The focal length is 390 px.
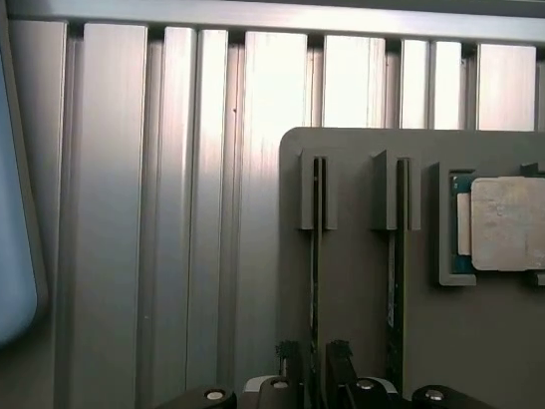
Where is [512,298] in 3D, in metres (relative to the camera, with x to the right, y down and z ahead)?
(0.118, 0.046, 0.185)

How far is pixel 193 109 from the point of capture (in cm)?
20.0

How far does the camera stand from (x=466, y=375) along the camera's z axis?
0.601 ft

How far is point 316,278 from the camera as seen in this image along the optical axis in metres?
0.18

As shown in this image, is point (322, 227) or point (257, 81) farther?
point (257, 81)

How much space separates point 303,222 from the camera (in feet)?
0.55

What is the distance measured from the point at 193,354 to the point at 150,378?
0.02 metres

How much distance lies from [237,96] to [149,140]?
49 mm

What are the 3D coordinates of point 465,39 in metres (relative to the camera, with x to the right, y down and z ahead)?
(0.100, -0.085, 0.202)

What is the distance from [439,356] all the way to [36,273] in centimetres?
18.8

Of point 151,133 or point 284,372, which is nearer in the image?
point 284,372

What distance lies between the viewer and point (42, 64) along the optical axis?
0.20 meters

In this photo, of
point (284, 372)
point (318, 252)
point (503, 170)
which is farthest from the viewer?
point (503, 170)

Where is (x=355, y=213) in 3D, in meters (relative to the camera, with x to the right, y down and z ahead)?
(0.040, 0.005, 0.188)

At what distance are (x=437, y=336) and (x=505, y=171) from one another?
88 millimetres

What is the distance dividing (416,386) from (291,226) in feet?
0.32

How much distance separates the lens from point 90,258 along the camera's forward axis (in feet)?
0.64

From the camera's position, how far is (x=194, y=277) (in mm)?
194

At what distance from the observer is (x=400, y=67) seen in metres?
0.21

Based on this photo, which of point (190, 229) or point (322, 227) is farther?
point (190, 229)

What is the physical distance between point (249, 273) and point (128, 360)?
7.3cm

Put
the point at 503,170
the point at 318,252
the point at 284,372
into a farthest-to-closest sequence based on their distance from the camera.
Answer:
the point at 503,170 > the point at 318,252 > the point at 284,372

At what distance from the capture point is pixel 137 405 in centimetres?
19.0
